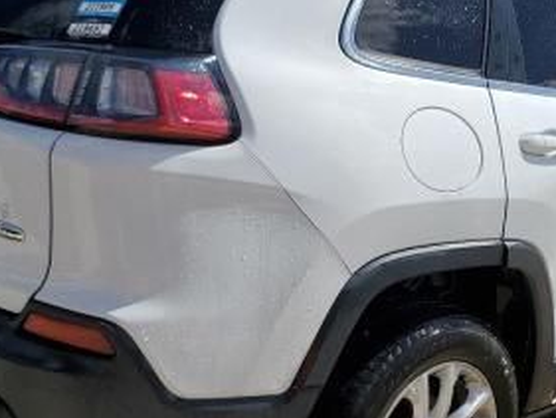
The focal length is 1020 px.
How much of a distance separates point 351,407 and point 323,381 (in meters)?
0.12

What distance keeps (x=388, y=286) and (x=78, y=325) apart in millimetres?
709

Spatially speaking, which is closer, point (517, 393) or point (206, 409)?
point (206, 409)

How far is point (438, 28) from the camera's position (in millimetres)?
2516

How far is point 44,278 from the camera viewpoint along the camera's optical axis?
2079 mm

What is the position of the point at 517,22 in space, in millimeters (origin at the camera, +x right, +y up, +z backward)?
(641, 497, -2707)

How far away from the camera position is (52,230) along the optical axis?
2053 mm

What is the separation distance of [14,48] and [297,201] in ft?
2.21

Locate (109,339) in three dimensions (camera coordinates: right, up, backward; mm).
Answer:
(-330, -258, -2019)

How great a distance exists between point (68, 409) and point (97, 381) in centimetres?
9

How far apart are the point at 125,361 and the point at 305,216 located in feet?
1.55

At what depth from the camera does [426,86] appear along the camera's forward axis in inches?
94.5

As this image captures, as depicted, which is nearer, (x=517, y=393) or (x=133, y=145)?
(x=133, y=145)

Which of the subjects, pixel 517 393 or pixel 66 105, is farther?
pixel 517 393

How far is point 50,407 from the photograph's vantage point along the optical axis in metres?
2.06

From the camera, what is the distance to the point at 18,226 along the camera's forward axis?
210cm

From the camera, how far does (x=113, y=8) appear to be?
218 centimetres

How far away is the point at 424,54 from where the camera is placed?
247cm

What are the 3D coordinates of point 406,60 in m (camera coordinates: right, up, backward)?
(0.31, 0.35, -2.42)

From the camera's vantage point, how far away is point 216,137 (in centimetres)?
205

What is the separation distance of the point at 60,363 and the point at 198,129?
1.77ft
